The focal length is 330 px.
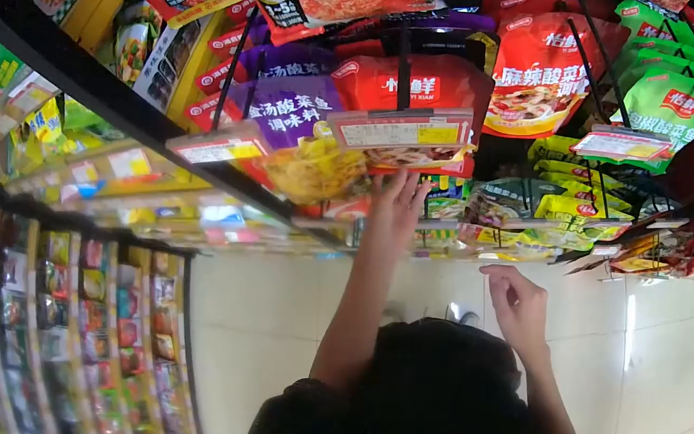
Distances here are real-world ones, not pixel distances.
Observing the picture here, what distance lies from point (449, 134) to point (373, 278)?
27.4 centimetres

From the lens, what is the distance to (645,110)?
28.8cm

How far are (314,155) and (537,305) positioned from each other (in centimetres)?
35.3

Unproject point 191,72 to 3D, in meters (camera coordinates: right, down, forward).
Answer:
(-0.214, -0.186, 0.371)

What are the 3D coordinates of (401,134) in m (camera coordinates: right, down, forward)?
(0.039, -0.061, 0.236)

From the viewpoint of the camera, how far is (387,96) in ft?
1.11

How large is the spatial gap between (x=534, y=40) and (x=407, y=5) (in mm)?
196

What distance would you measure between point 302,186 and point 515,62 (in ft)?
1.13

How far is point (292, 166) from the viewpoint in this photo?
1.484 ft

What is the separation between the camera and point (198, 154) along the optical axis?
28.6cm

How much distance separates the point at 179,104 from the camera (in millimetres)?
363

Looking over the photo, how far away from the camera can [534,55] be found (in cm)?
32.0

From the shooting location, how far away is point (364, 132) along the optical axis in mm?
238

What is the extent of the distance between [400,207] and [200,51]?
1.290 feet

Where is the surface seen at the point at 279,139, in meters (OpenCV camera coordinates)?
(-0.088, -0.096, 0.403)

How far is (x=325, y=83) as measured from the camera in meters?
0.38

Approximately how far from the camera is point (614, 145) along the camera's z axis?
0.19m

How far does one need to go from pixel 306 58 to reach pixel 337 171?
17.3cm
